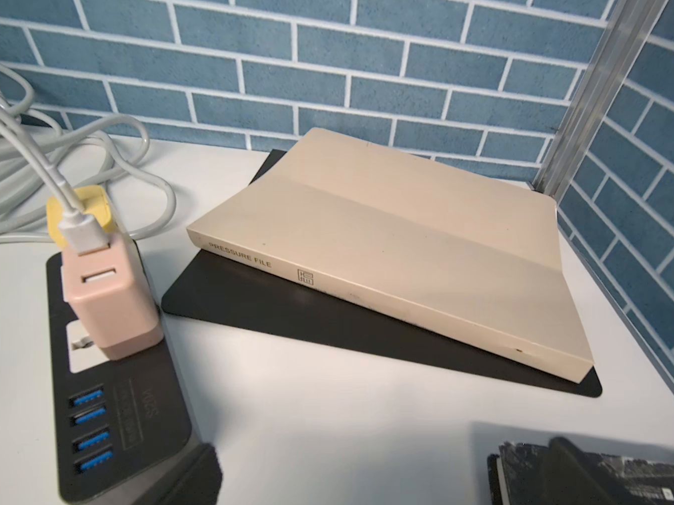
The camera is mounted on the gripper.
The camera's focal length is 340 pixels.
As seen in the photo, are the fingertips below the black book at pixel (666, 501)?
No.

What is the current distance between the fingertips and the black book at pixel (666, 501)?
168 millimetres.

